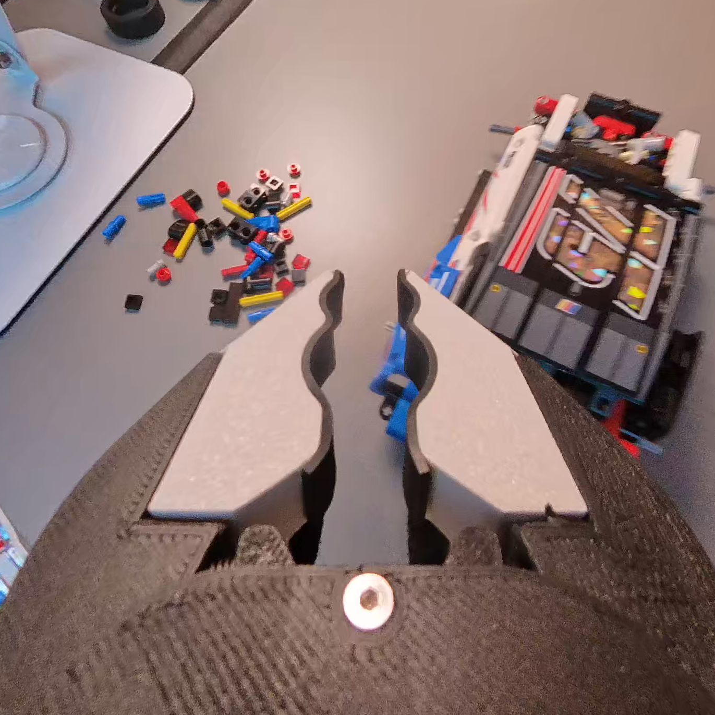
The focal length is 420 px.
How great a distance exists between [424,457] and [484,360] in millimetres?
31

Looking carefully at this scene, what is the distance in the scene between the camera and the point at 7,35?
0.256 meters

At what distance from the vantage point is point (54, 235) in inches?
9.78

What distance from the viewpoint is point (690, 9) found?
11.30 inches

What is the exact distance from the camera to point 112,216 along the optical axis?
25.5 centimetres

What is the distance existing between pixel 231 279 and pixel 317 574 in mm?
209

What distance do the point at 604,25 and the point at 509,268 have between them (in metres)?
0.280

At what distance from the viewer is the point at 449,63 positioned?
0.923 ft

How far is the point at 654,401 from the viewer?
0.156 meters

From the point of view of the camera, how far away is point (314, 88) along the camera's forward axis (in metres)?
0.279

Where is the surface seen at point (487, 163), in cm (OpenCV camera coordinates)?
(8.5, -12.6, 25.5)

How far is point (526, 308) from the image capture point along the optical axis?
6.28 inches

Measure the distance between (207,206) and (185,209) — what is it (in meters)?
0.014

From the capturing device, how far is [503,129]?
0.241 meters

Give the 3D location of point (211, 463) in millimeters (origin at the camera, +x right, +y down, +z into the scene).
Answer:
(-24, 17, 74)

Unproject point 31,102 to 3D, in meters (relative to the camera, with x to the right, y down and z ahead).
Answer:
(-0.219, -0.174, 0.275)
